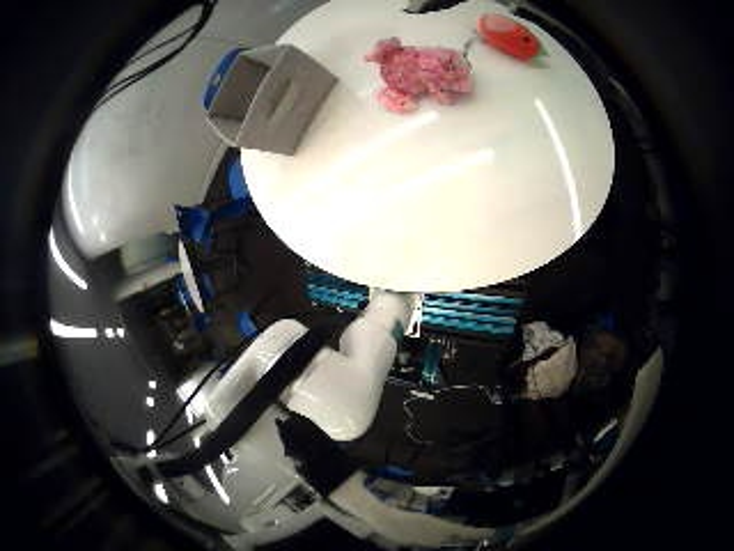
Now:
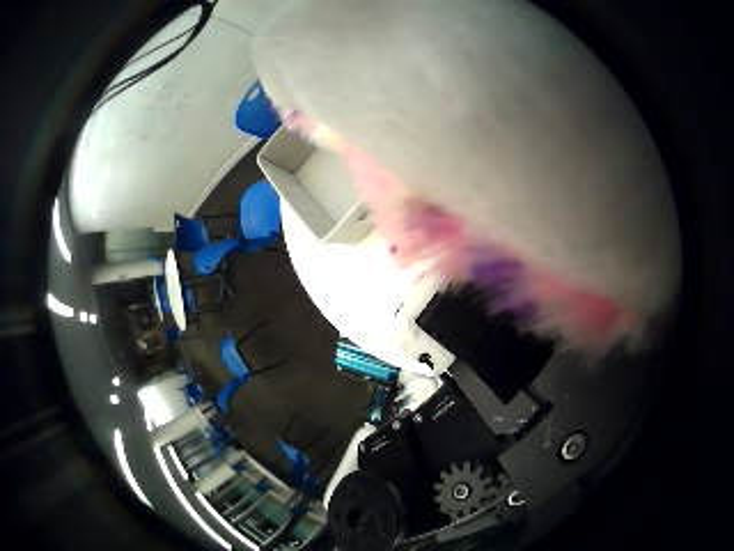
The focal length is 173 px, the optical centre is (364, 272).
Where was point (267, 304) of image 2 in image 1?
[275, 271]
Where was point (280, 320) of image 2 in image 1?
[289, 284]
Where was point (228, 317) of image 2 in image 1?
[245, 294]
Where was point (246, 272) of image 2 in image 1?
[253, 245]
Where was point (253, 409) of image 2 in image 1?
hidden
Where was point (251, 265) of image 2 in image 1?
[255, 237]
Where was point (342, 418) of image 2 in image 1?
hidden
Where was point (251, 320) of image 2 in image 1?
[264, 291]
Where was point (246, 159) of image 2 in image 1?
hidden
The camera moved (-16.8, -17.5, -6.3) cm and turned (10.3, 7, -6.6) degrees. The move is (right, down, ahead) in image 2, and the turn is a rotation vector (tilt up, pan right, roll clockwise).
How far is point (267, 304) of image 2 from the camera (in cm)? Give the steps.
Same point in image 1: (275, 271)
Lens distortion: too large to triangulate
Depth ≈ 177.8 cm
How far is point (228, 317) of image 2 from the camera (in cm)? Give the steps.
Same point in image 1: (245, 294)
Lens distortion: too large to triangulate
Depth ≈ 214.5 cm
